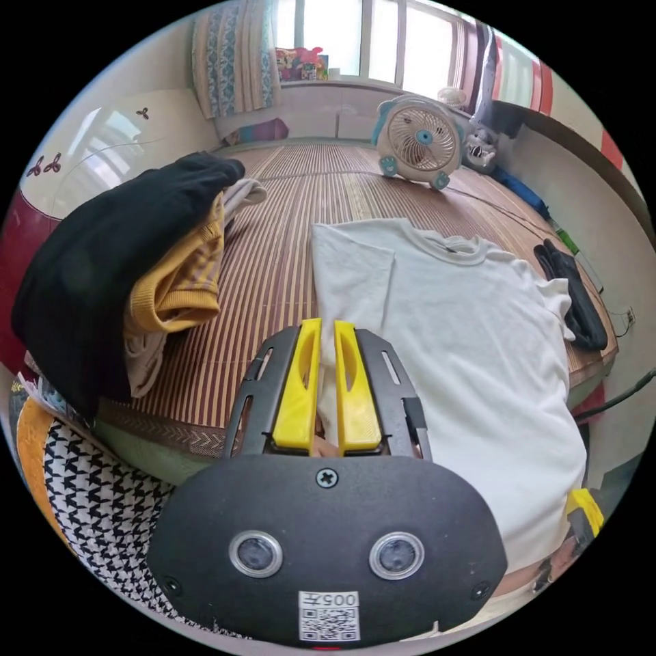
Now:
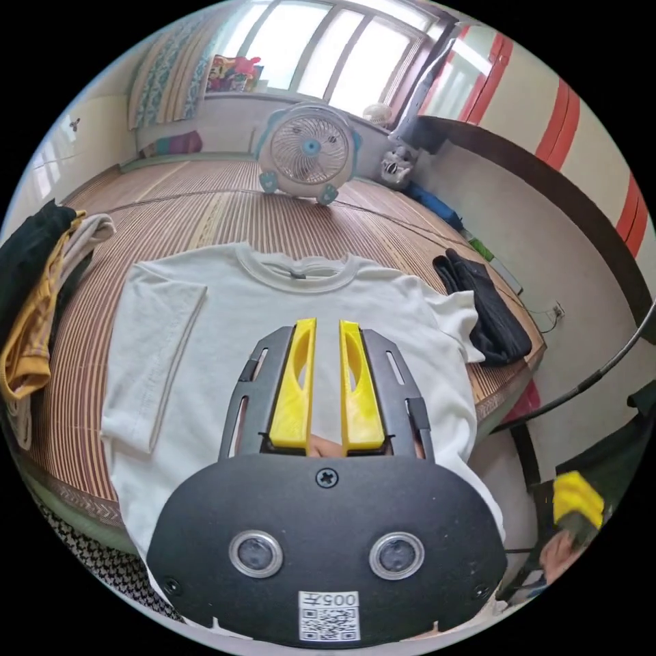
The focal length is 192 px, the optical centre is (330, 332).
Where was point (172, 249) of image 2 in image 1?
[338, 217]
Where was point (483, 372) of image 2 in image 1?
[572, 350]
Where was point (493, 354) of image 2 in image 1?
[581, 336]
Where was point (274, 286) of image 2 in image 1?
[437, 257]
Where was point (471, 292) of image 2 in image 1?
[566, 280]
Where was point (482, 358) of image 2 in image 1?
[573, 337]
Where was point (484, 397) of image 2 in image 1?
[573, 370]
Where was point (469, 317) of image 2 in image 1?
[566, 301]
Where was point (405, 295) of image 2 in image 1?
[520, 276]
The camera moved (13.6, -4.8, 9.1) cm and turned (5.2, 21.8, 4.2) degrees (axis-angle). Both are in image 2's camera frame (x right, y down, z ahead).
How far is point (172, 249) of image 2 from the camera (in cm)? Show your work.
Same point in image 1: (338, 217)
Lens distortion: too large to triangulate
Depth by eye ≈ 24.2 cm
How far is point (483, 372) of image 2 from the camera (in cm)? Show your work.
Same point in image 1: (572, 350)
Lens distortion: too large to triangulate
Depth by eye ≈ 31.9 cm
